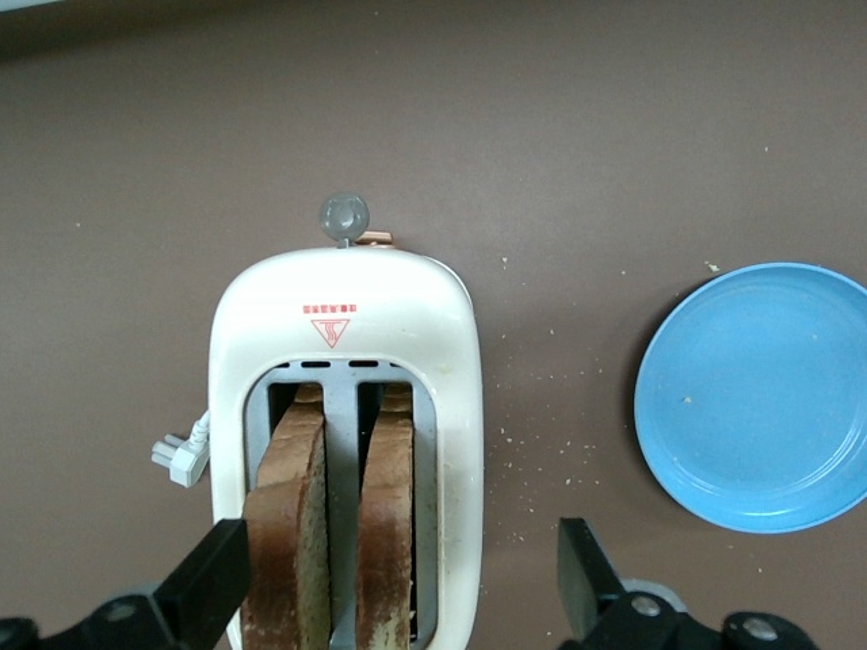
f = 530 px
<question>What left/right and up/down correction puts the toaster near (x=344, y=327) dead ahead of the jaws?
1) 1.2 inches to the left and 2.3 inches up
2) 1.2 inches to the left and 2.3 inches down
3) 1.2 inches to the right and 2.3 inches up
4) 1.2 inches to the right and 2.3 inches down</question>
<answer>1) 1.2 inches to the left and 2.3 inches up</answer>
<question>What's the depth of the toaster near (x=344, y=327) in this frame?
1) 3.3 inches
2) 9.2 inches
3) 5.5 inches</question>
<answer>2) 9.2 inches</answer>
